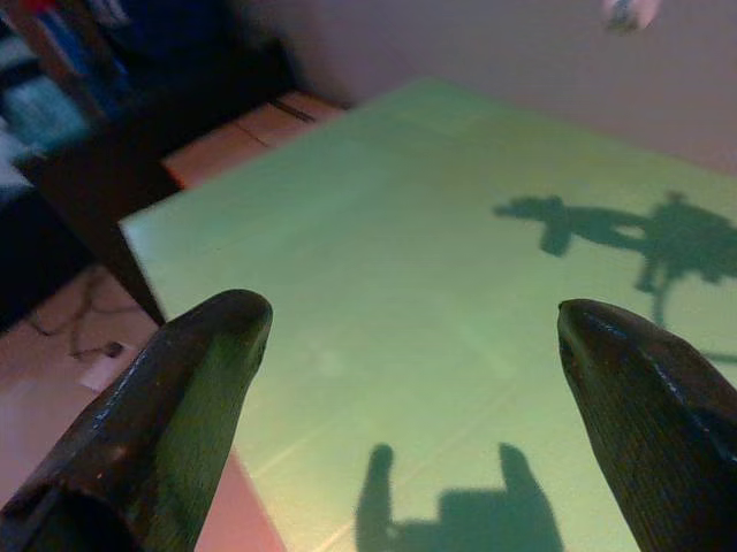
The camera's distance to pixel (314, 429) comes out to 303 mm.
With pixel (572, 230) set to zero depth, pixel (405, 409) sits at -77 mm.
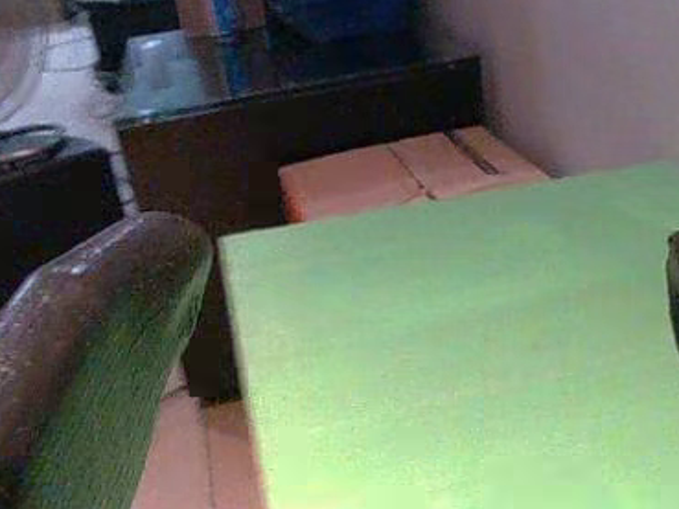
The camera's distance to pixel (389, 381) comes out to 494 mm.
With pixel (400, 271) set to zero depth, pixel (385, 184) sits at 333 mm.
